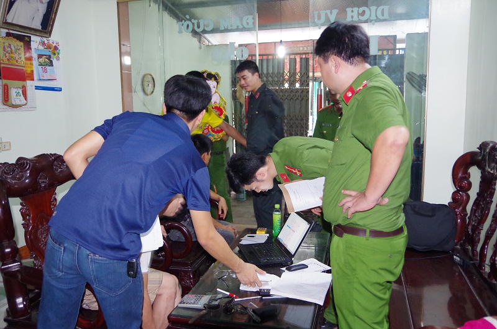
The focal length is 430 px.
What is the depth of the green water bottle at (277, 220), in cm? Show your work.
Endpoints: (276, 203), (276, 236)
Actual size ≈ 21.6 cm
Size in the image = 236 − 203 = 33 px
Depth = focal length × actual size ÷ size in the image = 430 × 21.6 ÷ 33 = 281.5 cm
